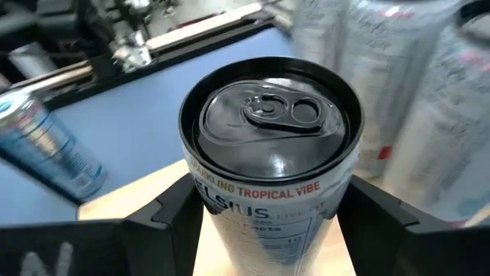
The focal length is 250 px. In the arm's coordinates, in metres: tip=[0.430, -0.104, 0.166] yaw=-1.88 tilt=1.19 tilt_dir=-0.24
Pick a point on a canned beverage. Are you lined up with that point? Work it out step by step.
Canned beverage: pixel (272, 165)
Spot straight below the gripper: (270, 181)
Gap right in the image ≈ 0.003 m
Gap up in the image ≈ -0.026 m (measured in the arm's xy plane; from this camera angle, the point appears above the landing spot)
Image right, in the arm's axes = (cos(yaw), sin(yaw)) = (cos(-1.88), sin(-1.88)) = (-0.304, -0.953)
Image up, in the arm's axes = (-sin(yaw), cos(yaw)) = (0.953, -0.304)
Move = gap right · image right + gap up · image up = 0.003 · (-0.304, -0.953) + (-0.026) · (0.953, -0.304) = (-0.026, 0.005) m
Goal = tip + move = (0.430, -0.104) + (-0.026, 0.005) = (0.404, -0.099) m
Length of the move = √((-0.026)² + 0.005²) = 0.026 m
Lined up (within 0.02 m)? 0.026 ≥ 0.02, so no
